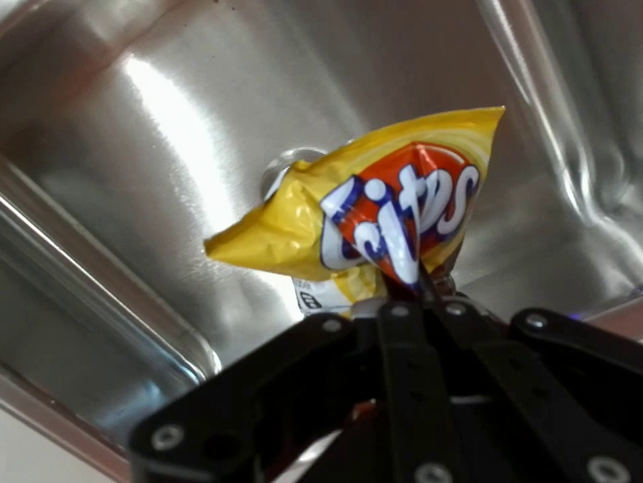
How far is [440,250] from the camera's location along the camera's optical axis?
16.0cm

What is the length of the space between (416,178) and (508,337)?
54mm

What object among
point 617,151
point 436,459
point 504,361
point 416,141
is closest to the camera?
point 436,459

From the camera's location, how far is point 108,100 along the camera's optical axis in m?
0.33

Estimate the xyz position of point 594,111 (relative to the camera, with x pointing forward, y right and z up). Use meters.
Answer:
(0.292, 0.160, 0.077)

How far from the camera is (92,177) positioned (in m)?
0.36

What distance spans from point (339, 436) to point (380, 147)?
93 mm

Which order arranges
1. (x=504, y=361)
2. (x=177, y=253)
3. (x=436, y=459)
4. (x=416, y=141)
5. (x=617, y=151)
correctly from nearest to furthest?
(x=436, y=459) < (x=504, y=361) < (x=416, y=141) < (x=617, y=151) < (x=177, y=253)

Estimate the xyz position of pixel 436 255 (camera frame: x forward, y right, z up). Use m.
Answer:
(0.160, 0.037, -0.004)

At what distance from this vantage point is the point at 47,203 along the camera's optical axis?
36.4cm

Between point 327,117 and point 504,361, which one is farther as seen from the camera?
point 327,117

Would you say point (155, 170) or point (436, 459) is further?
point (155, 170)

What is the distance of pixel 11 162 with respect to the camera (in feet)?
1.15

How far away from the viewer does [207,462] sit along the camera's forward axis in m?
0.09

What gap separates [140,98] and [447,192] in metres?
0.26

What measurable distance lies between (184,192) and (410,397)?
12.26 inches

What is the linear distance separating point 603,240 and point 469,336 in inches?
10.25

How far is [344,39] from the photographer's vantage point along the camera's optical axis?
0.31 m

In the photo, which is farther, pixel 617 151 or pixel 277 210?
pixel 617 151

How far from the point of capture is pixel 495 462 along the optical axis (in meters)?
0.08

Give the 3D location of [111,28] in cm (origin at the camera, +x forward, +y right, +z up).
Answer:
(30.7, -13.2, 13.4)

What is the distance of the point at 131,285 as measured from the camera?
39.9cm

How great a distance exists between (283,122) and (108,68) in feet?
0.39
